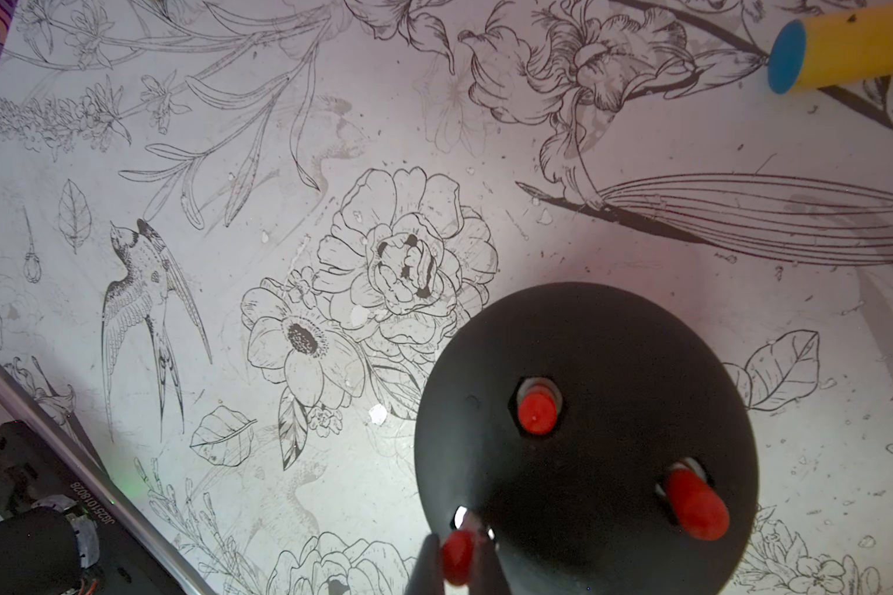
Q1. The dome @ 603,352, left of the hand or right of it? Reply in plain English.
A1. To reach the dome @ 603,352, the hand has to go right.

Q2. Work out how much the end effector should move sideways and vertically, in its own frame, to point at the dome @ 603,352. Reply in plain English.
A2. Aligning the claw with the dome @ 603,352 in gripper coordinates takes 41 millimetres right and 34 millimetres up.

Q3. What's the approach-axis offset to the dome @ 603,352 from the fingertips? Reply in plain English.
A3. Measured along the approach axis, the fingertips are short of the dome @ 603,352 by 33 millimetres.

